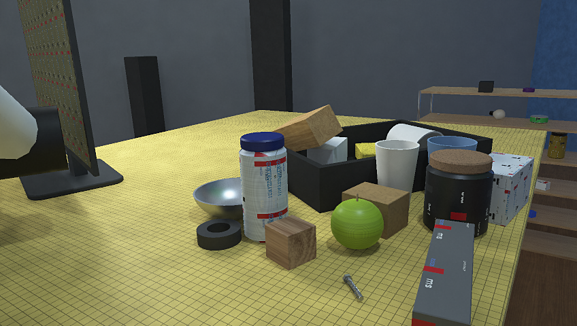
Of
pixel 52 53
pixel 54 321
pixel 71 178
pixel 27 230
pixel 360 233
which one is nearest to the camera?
pixel 54 321

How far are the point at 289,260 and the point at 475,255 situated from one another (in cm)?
23.1

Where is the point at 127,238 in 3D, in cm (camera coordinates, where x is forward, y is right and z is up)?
(56.9, -22.9, -10.7)

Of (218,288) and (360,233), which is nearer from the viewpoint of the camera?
(218,288)

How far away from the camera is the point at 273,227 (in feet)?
1.591

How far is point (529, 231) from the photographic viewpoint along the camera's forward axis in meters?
2.424

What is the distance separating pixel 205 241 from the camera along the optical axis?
525 millimetres

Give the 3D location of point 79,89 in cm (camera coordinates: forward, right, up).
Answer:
(57.8, -30.2, 10.7)

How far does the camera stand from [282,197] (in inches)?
20.80

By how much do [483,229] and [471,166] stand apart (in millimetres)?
93

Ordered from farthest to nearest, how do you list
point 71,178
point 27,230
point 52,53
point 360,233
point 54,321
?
point 71,178, point 52,53, point 27,230, point 360,233, point 54,321

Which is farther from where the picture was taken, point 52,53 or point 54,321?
point 52,53

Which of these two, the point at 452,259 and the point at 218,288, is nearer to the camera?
the point at 452,259

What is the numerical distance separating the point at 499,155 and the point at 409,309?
371 millimetres

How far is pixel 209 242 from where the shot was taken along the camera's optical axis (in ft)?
1.717

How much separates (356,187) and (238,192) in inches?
8.32

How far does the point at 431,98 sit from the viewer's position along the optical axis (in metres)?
2.572

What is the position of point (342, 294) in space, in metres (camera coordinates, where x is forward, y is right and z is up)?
(0.424, 0.057, -0.140)

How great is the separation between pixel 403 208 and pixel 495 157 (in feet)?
0.652

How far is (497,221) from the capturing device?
573 mm

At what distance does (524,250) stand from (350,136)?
72.27 inches

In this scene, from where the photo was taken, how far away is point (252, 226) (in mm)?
534

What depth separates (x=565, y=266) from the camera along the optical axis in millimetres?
2060
